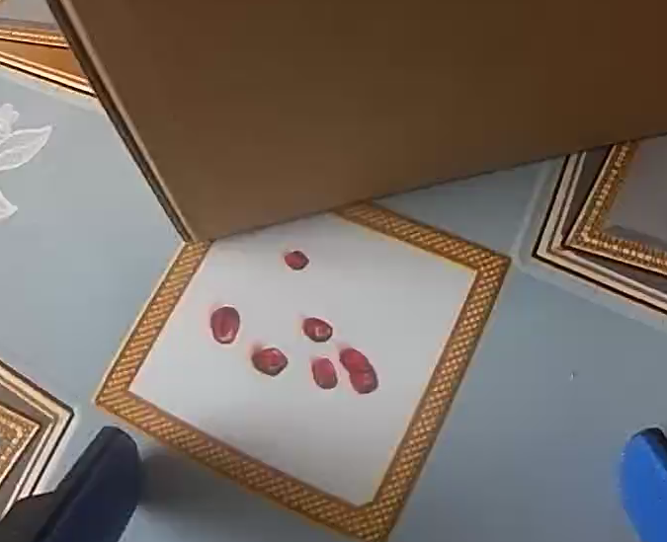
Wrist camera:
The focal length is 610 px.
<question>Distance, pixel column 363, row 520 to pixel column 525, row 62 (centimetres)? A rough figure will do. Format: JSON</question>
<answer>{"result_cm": 9}</answer>
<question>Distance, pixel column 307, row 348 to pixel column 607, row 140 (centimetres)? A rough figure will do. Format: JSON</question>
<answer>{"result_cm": 9}</answer>
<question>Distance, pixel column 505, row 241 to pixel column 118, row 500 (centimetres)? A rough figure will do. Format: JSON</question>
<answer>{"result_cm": 10}</answer>
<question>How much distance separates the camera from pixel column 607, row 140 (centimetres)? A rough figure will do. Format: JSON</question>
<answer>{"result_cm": 14}</answer>
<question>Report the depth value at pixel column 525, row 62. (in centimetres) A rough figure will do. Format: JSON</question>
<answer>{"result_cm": 10}</answer>
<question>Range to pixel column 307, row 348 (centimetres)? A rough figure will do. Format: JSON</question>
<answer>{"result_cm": 13}</answer>
